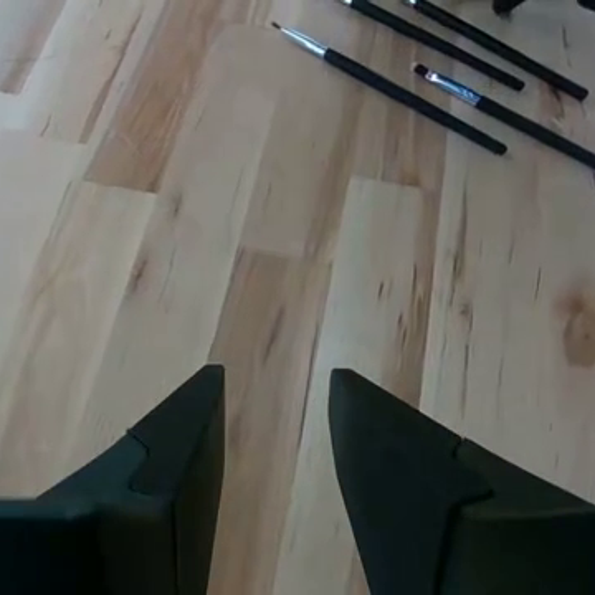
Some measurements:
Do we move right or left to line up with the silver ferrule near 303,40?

I'm going with right.

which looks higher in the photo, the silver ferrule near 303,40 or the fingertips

In the photo, the silver ferrule near 303,40 appears higher than the fingertips.

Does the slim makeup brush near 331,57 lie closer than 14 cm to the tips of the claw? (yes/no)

No

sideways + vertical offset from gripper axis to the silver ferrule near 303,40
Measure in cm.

Go 2.5 cm to the right and 9.1 cm up.

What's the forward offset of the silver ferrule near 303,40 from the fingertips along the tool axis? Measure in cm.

22.7 cm in the pointing direction.

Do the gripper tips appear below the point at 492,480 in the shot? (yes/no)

No.

